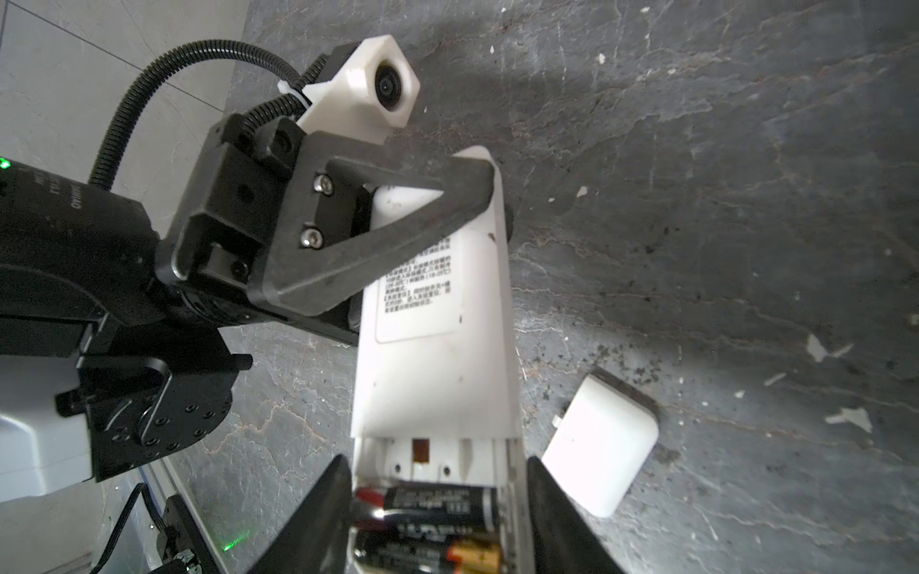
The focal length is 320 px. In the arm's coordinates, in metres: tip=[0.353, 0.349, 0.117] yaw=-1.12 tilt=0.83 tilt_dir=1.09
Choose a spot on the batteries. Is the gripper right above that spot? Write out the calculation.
Batteries: pixel (437, 517)
Going straight down, the gripper lands at: (436, 471)
Offset right in the picture ≈ 0.008 m
Offset up in the picture ≈ -0.005 m
Picture right, in the arm's axes = (cos(yaw), sin(yaw)) = (cos(-1.12), sin(-1.12)) = (0.436, -0.900)
Picture up, in the arm's axes = (-sin(yaw), cos(yaw)) = (0.900, 0.436)
Move = offset right × picture right + offset up × picture up = 0.008 × (0.436, -0.900) + (-0.005) × (0.900, 0.436) = (-0.001, -0.009) m
Target = tip + move = (0.353, 0.349) + (-0.001, -0.009) = (0.352, 0.340) m
Distance to move = √((-0.001)² + (-0.009)²) = 0.009 m
Lined up (within 0.02 m)? 0.009 < 0.02, so yes
